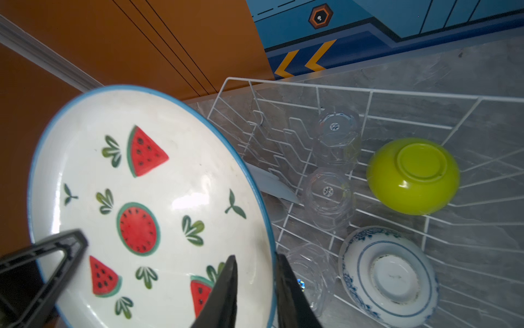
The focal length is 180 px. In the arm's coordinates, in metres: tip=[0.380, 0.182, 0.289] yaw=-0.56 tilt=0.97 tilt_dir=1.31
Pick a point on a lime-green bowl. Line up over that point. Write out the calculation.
Lime-green bowl: at (413, 174)
Where the gripper would land: (261, 263)
Error right in the picture ≈ 0.147 m
Error up in the picture ≈ 0.090 m
Picture right, in the arm's axes = (cos(yaw), sin(yaw)) = (cos(-0.56), sin(-0.56)) = (0.847, -0.531)
Picture up, in the arm's axes = (-sin(yaw), cos(yaw)) = (0.531, 0.847)
Move = error right × picture right + error up × picture up = 0.147 × (0.847, -0.531) + 0.090 × (0.531, 0.847) = (0.172, -0.002) m
New position = tip + move = (0.380, 0.182) + (0.172, -0.002) = (0.552, 0.180) m
Distance to move = √(0.172² + (-0.002)²) = 0.172 m
Lined up before the move (within 0.02 m)? 0.172 ≥ 0.02, so no
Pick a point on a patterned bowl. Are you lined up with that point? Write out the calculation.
Patterned bowl: at (390, 283)
Where the gripper would land: (261, 263)
Error right in the picture ≈ 0.091 m
Error up in the picture ≈ -0.027 m
Picture right, in the arm's axes = (cos(yaw), sin(yaw)) = (cos(-0.56), sin(-0.56)) = (0.847, -0.531)
Picture up, in the arm's axes = (-sin(yaw), cos(yaw)) = (0.531, 0.847)
Move = error right × picture right + error up × picture up = 0.091 × (0.847, -0.531) + (-0.027) × (0.531, 0.847) = (0.063, -0.071) m
New position = tip + move = (0.380, 0.182) + (0.063, -0.071) = (0.443, 0.111) m
Distance to move = √(0.063² + (-0.071)²) = 0.095 m
Lined up (within 0.02 m)? 0.095 ≥ 0.02, so no
